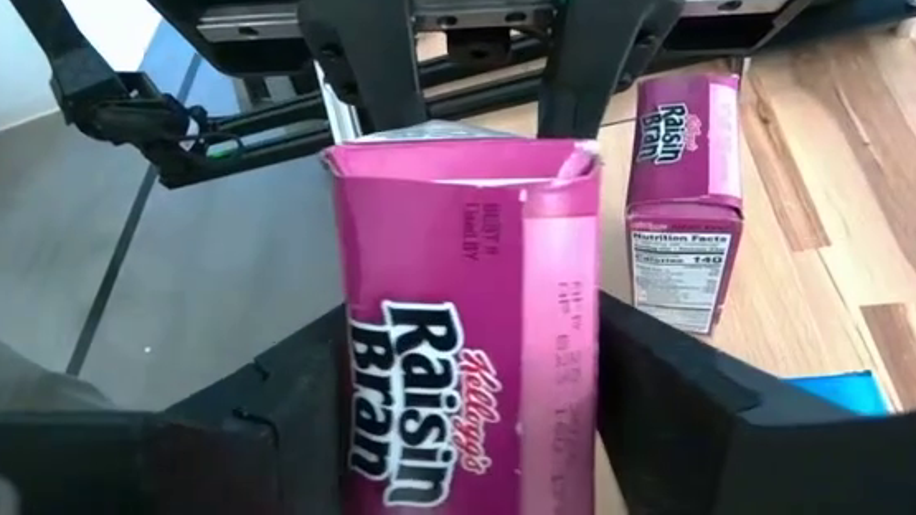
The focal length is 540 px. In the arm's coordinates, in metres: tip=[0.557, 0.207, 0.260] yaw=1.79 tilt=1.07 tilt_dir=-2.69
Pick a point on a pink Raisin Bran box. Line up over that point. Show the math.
Pink Raisin Bran box: pixel (467, 212)
Going straight down, the gripper lands at: (470, 309)
Error right in the picture ~ 0.012 m
Error up in the picture ~ -0.007 m, ignoring height (the point only appears above the landing spot because of the viewpoint)
Picture right, in the arm's axes = (cos(yaw), sin(yaw)) = (cos(1.79), sin(1.79)) = (-0.217, 0.976)
Picture up, in the arm's axes = (-sin(yaw), cos(yaw)) = (-0.976, -0.217)
Move = error right * picture right + error up * picture up = 0.012 * (-0.217, 0.976) + (-0.007) * (-0.976, -0.217) = (0.004, 0.013) m
Goal = tip + move = (0.557, 0.207) + (0.004, 0.013) = (0.561, 0.220) m
Distance to move = sqrt(0.004**2 + 0.013**2) = 0.014 m
Lined up before moving (within 0.02 m)? 0.014 < 0.02, so yes
